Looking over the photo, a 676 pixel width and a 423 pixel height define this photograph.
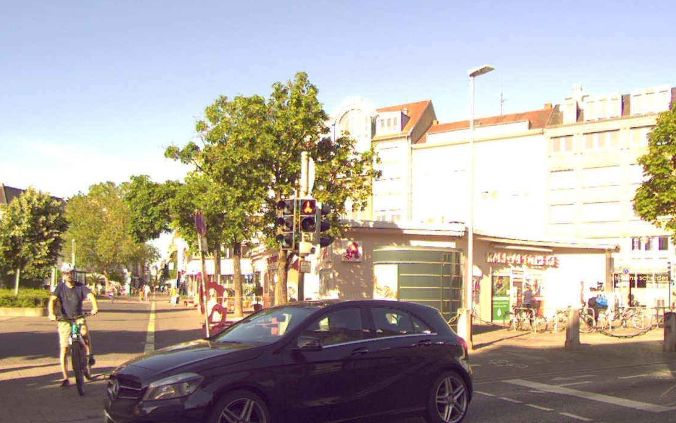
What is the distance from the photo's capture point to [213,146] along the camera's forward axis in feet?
60.3

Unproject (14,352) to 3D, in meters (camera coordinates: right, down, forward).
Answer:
(-7.13, 2.95, 12.17)

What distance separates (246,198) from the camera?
1899 cm

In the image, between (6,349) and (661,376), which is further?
(6,349)

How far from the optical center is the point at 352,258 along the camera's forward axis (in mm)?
23726

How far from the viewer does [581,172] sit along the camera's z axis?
59031mm

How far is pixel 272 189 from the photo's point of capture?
17.8 metres

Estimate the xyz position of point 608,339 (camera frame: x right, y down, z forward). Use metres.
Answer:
(8.43, 3.91, 19.43)

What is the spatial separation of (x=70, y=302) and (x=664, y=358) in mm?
14592

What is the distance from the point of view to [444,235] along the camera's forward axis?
994 inches

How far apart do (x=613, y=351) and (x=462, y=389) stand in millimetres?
11161

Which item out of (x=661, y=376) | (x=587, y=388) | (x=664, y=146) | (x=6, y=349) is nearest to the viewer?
(x=587, y=388)

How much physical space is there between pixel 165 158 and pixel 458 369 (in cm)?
2220

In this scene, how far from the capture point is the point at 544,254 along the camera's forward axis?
101 feet

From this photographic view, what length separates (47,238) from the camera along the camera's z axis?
97.3 ft

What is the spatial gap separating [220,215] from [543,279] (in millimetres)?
16330

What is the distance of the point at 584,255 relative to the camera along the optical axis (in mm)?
32002

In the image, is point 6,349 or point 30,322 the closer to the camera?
point 6,349

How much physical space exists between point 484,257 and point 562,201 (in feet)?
114

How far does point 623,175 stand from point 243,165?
160ft

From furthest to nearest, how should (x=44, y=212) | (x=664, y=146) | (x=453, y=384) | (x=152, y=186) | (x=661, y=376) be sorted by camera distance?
(x=44, y=212), (x=152, y=186), (x=664, y=146), (x=661, y=376), (x=453, y=384)

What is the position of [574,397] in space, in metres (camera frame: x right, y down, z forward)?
(3.44, 2.64, 8.93)

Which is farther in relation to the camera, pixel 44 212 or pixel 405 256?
pixel 44 212
